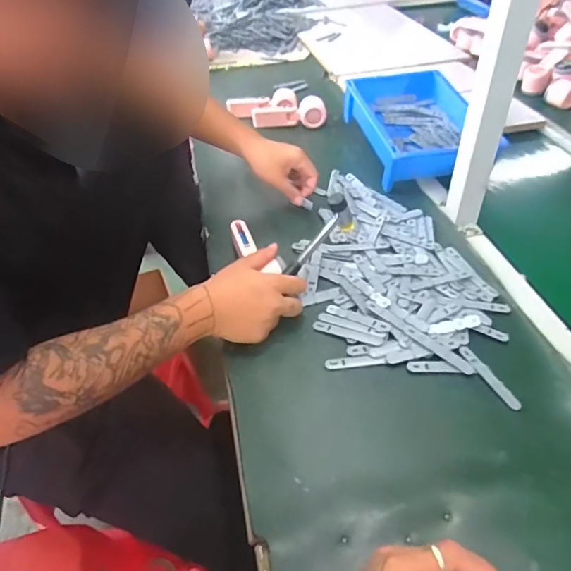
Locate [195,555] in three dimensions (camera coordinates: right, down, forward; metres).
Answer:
(-0.154, 0.461, 0.786)

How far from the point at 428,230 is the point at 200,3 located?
1.528 m

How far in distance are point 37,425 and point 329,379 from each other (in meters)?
0.317

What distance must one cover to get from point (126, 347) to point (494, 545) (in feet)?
1.339

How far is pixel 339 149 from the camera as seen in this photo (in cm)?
98.1

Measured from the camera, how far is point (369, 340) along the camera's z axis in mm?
592

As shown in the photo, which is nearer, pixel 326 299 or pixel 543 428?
pixel 543 428

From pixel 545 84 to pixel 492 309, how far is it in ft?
2.537

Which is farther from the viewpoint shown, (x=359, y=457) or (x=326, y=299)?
(x=326, y=299)

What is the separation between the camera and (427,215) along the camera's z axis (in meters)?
0.776

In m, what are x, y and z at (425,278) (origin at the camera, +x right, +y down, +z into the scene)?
(0.201, -0.010, 0.659)

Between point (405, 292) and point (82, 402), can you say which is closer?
point (82, 402)

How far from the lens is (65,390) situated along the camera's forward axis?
44.9 centimetres

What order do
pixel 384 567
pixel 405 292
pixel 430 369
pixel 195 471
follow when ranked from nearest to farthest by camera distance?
1. pixel 384 567
2. pixel 430 369
3. pixel 405 292
4. pixel 195 471

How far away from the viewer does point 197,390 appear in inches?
37.49

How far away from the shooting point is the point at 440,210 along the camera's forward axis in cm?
79.1

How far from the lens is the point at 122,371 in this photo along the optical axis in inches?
19.18

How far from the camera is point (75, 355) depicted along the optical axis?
0.463 m

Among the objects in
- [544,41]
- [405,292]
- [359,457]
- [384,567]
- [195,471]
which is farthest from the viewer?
[544,41]

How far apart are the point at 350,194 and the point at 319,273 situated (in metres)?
0.217

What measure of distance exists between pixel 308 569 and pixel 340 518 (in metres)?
0.054

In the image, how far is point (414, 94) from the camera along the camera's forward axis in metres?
0.987

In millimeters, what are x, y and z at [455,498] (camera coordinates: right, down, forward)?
(169, 212, 456)
